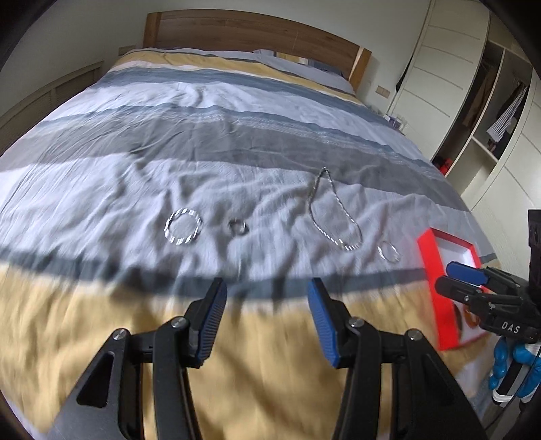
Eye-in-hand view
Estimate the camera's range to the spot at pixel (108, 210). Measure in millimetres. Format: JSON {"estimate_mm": 188}
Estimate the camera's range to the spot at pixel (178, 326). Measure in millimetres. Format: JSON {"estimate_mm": 70}
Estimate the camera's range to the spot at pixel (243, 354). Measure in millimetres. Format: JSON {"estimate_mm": 145}
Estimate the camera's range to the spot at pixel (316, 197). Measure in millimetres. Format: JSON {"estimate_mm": 298}
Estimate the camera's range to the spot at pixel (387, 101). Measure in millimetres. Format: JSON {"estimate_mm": 1579}
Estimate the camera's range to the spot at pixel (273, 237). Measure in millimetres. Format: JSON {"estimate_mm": 227}
